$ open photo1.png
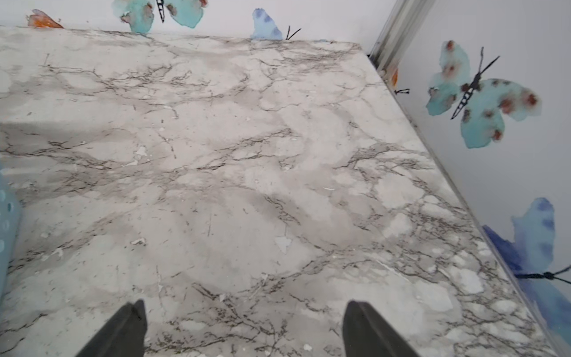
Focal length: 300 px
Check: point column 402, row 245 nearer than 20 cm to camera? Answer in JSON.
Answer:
{"estimate": false}
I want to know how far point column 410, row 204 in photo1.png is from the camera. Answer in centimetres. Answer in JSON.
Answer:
{"estimate_cm": 34.7}
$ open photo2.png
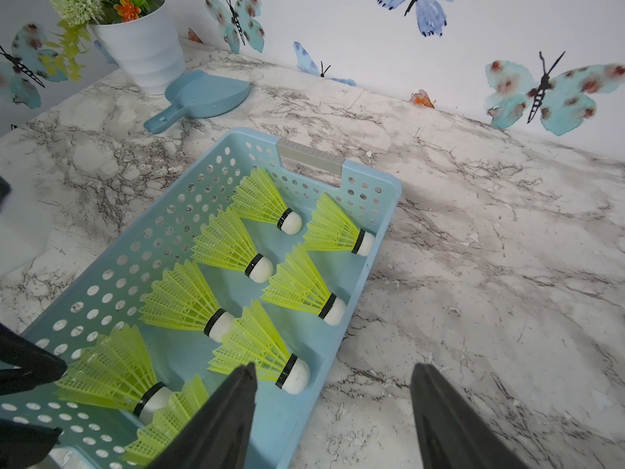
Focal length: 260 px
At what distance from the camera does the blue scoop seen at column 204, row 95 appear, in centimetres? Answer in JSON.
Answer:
{"estimate_cm": 49.8}
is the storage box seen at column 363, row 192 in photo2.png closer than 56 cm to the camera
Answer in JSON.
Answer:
{"estimate": true}
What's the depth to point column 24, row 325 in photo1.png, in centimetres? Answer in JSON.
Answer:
{"estimate_cm": 18.7}
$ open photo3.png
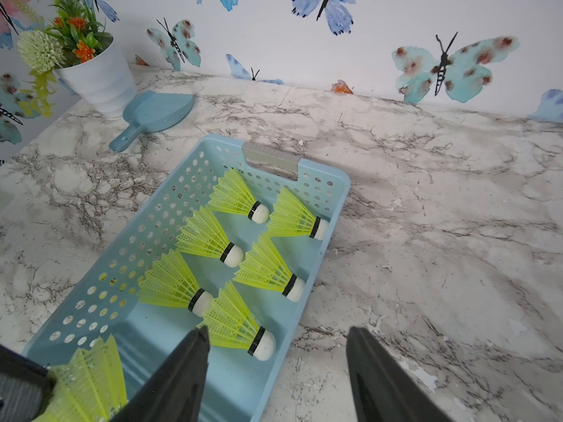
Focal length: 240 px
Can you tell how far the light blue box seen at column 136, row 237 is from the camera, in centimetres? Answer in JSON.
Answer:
{"estimate_cm": 26.2}
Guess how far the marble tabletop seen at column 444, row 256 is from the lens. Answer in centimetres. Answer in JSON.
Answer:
{"estimate_cm": 29.0}
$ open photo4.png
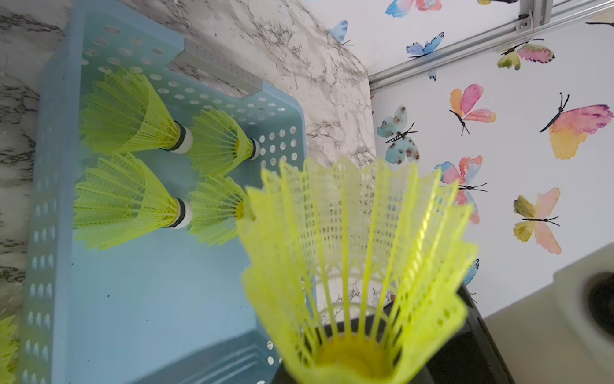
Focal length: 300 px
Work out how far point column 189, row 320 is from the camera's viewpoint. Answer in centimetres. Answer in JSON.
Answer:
{"estimate_cm": 30.2}
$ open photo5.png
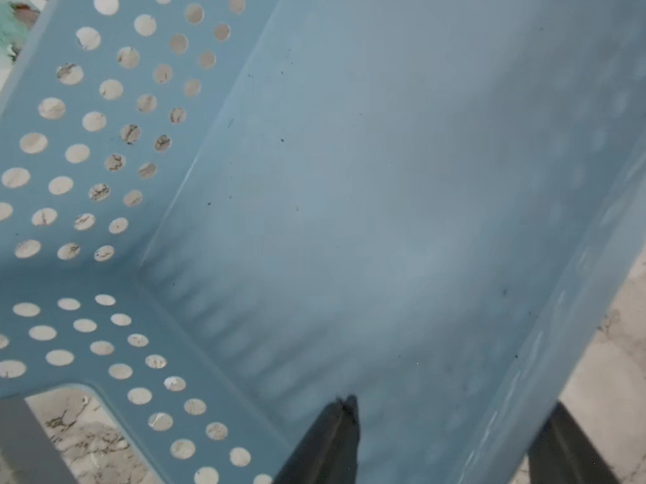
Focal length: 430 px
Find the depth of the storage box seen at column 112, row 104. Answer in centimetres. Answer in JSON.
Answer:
{"estimate_cm": 20.5}
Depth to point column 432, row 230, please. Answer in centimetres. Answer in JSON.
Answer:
{"estimate_cm": 17.3}
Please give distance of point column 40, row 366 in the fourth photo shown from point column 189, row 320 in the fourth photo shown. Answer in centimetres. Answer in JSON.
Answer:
{"estimate_cm": 13.6}
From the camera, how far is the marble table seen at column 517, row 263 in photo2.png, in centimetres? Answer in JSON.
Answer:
{"estimate_cm": 27.8}
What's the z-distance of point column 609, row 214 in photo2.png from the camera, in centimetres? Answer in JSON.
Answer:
{"estimate_cm": 29.8}
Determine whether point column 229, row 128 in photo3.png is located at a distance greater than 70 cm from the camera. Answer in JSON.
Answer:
{"estimate": false}
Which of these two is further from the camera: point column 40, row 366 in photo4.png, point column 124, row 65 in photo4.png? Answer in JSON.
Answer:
{"estimate": "point column 124, row 65 in photo4.png"}
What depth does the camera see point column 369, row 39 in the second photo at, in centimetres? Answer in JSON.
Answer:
{"estimate_cm": 42.1}
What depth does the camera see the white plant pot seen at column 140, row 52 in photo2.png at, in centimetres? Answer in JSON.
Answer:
{"estimate_cm": 45.2}
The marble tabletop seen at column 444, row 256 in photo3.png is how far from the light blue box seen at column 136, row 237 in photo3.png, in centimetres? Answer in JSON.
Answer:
{"estimate_cm": 36.0}
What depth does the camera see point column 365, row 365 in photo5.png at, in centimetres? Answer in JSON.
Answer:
{"estimate_cm": 18.9}
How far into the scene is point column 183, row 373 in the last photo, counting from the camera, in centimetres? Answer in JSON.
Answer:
{"estimate_cm": 22.1}
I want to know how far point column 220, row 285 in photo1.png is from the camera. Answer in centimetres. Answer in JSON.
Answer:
{"estimate_cm": 24.3}
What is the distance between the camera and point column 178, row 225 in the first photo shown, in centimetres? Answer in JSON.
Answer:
{"estimate_cm": 25.8}
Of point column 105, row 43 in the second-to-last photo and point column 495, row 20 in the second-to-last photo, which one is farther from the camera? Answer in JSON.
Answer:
{"estimate": "point column 495, row 20 in the second-to-last photo"}
